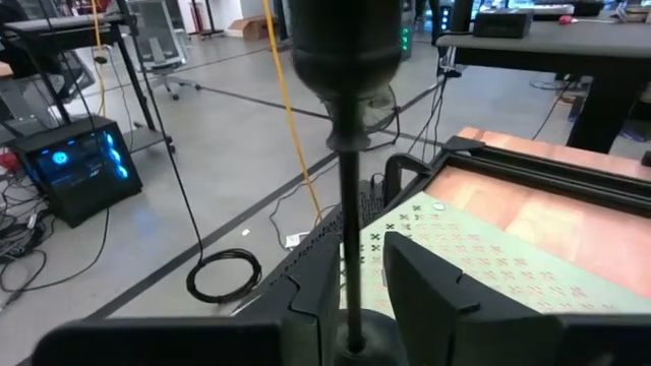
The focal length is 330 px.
point 166,104 distance from viewpoint: 359cm
point 60,214 depth value: 191cm
point 4,226 distance from lens: 185cm
point 52,56 distance from lens: 214cm
3D distance between point 60,214 and point 4,226: 28cm
